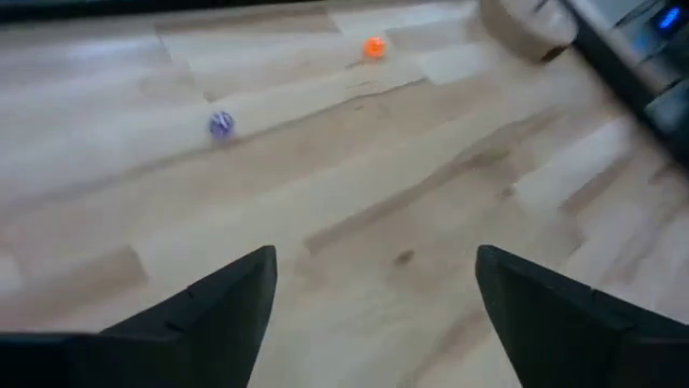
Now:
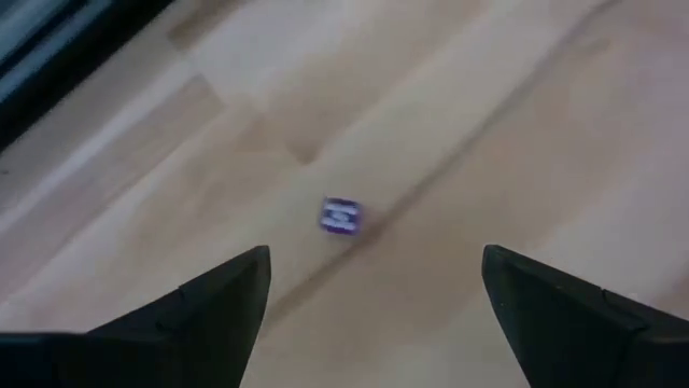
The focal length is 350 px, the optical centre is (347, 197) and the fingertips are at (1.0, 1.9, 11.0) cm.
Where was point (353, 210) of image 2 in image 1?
[229, 121]
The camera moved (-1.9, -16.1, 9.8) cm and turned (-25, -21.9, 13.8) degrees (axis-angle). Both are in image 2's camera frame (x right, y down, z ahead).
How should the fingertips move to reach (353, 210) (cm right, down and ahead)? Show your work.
Same point in image 1: (229, 121)
Lens distortion: small
Corrected for the turn = (229, 121) rotated by (25, 21.9, -13.8) degrees = (322, -35)
Shift in y = -35 - 210 = -245 px
Pixels from centre = -35 - 197 = -232 px
Depth = (focal length * move down - pixels from centre * move ahead) / shift = (350 * (-16.1) - (-232) * 9.8) / (-245) = (-5635 - (-2273.6)) / (-245) = -3361.4 / (-245) = 13.7 cm
Right of the camera = (x - centre x) * depth / focal length = (353 - 347) * 13.7 / 350 = 0.2 cm
Down from the camera = (y - centre y) * depth / focal length = (210 - 197) * 13.7 / 350 = 0.5 cm
From the fingertips = (right, down, depth) - fingertips = (0.2, 0.5, 13.7) - (1.0, 1.9, 11.0) = (-0.8, -1.4, 2.7) cm
Between the fingers? no
